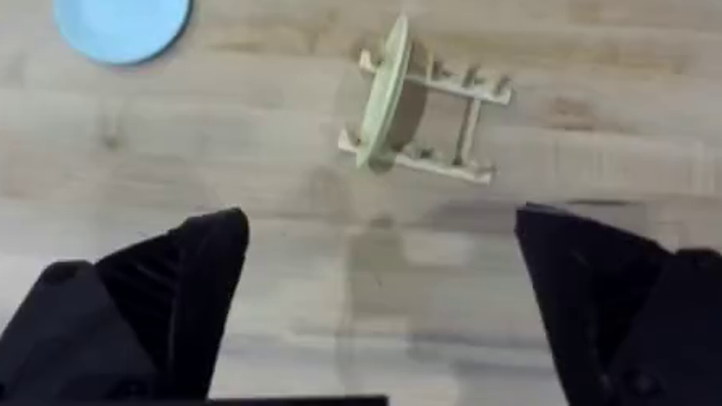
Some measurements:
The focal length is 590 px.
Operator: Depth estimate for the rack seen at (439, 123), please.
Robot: Estimated at 48.7 centimetres.
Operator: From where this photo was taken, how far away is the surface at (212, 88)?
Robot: Approximately 49.8 centimetres.
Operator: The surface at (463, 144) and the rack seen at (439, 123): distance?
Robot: Somewhere around 2.7 centimetres.
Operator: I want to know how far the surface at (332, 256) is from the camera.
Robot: Its depth is about 48.5 centimetres.
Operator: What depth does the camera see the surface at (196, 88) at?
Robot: About 49.9 centimetres.
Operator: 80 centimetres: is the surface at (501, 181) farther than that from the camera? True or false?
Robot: False
